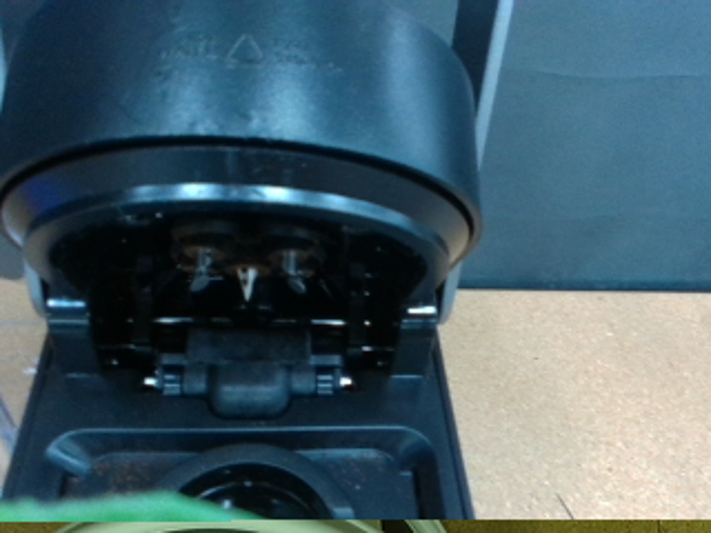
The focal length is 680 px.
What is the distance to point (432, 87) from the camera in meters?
0.13

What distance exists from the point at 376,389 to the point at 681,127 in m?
0.46

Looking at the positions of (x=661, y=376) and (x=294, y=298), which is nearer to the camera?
(x=294, y=298)

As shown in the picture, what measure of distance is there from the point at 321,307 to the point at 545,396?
0.38 m

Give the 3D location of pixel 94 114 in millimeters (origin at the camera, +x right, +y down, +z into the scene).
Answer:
(-45, -25, 113)

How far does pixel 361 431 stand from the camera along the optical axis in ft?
0.64

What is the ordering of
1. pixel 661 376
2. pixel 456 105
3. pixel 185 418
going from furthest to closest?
pixel 661 376, pixel 185 418, pixel 456 105

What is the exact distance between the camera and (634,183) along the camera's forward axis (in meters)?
0.59

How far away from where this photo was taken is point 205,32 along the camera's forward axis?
113 mm

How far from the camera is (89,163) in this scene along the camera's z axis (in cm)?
11.5

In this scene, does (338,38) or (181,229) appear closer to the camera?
(338,38)

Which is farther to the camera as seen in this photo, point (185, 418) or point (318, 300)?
point (318, 300)

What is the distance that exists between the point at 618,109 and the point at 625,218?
115 mm

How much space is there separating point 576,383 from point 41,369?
455 mm

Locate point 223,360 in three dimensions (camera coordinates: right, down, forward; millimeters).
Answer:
(-36, 24, 171)

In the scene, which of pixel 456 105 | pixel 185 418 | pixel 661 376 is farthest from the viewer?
pixel 661 376

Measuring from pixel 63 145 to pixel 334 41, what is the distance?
0.161 ft

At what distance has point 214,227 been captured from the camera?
0.14 meters

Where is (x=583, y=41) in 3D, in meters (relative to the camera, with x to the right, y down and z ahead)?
(0.157, -0.163, 0.497)

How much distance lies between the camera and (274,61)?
0.374 ft

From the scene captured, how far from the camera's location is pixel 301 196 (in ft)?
0.38

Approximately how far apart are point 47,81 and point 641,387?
54.3cm

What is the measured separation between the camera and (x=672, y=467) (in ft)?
1.69
